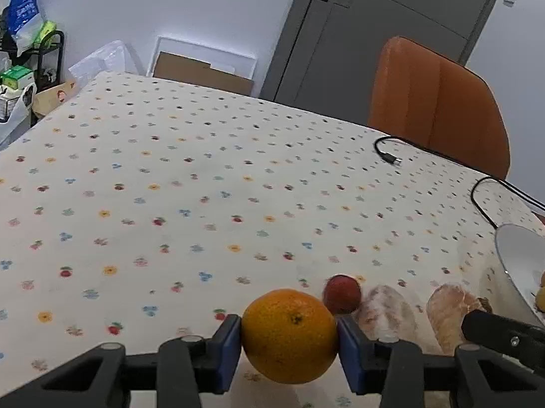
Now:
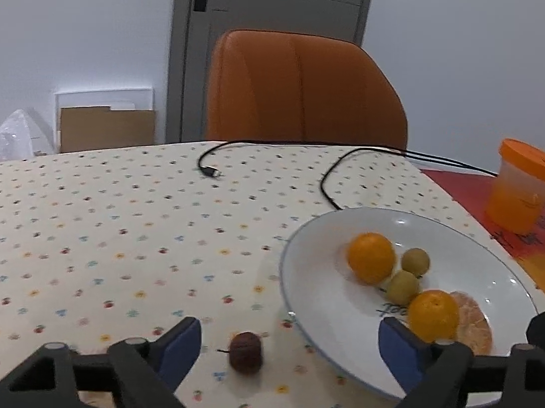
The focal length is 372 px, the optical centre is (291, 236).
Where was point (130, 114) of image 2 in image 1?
[228, 77]
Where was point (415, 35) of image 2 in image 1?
[516, 83]
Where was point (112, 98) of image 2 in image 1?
[214, 57]
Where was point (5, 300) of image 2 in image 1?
[235, 217]
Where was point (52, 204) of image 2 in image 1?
[251, 138]
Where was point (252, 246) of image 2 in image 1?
[445, 233]
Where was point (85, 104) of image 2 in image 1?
[186, 54]
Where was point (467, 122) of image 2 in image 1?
out of view
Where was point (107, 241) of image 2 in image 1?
[327, 191]
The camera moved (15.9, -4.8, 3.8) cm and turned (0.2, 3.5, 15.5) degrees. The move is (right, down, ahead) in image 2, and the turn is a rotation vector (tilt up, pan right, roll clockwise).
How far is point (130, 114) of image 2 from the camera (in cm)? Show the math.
In image 1: (228, 77)
Lens distortion: too large to triangulate
Depth ≈ 141.2 cm
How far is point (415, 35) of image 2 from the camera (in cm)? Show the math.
In image 1: (516, 83)
Lens distortion: too large to triangulate
Depth ≈ 121.9 cm
